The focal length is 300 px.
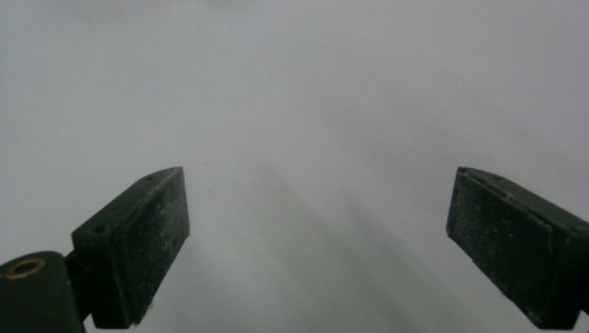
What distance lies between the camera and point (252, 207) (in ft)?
0.45

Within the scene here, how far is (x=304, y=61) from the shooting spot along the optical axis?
0.17m

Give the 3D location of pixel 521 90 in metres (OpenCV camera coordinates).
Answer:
(0.119, -0.039, 0.156)

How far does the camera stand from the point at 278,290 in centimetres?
12.3

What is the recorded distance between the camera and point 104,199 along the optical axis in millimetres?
141

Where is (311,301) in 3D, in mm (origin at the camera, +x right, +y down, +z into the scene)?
(7, 54, 121)

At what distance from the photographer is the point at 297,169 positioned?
14.3cm

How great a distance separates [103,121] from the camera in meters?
0.16

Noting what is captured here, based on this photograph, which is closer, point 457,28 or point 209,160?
point 209,160

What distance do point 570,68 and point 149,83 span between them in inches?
8.96

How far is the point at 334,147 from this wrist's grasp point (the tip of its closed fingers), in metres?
0.04

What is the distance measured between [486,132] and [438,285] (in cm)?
7.9

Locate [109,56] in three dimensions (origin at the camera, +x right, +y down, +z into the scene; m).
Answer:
(-0.108, -0.065, 0.176)

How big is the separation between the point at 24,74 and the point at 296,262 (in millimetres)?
187

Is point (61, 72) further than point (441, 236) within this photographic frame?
Yes

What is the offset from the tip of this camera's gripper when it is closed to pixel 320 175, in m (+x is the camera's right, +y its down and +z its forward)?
(0.003, -0.002, 0.029)

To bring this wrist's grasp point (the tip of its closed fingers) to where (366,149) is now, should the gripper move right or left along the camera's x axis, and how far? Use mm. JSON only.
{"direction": "right", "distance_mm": 26}

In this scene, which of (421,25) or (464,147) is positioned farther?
(421,25)

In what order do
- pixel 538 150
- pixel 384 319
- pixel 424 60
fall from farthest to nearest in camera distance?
pixel 424 60 → pixel 538 150 → pixel 384 319

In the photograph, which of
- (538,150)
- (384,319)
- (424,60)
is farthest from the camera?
(424,60)

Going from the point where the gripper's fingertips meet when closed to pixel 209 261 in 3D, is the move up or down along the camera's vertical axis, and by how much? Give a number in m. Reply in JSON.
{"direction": "down", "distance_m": 0.034}

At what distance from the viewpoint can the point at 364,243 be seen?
0.13 m

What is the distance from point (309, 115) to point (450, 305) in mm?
104

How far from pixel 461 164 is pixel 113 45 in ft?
0.67

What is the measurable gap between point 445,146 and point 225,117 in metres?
0.11

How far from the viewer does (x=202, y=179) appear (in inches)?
5.62

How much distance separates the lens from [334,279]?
0.406ft
